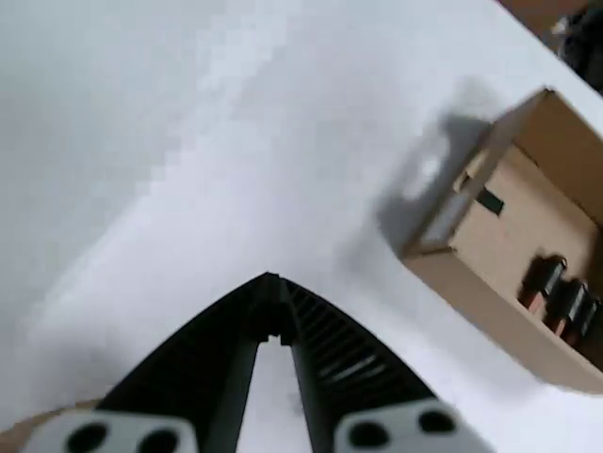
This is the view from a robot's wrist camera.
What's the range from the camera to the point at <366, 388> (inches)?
The camera is 3.4 inches from the point at <366, 388>.
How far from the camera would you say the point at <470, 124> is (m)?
It's roughly 0.400 metres from the lens.
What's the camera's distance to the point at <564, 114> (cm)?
Roughly 35.5 centimetres from the viewpoint.
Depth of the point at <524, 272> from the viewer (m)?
I'd estimate 0.377 metres.
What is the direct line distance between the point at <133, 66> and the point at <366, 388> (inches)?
About 11.7 inches, straight-line.
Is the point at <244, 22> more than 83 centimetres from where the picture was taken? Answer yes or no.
no
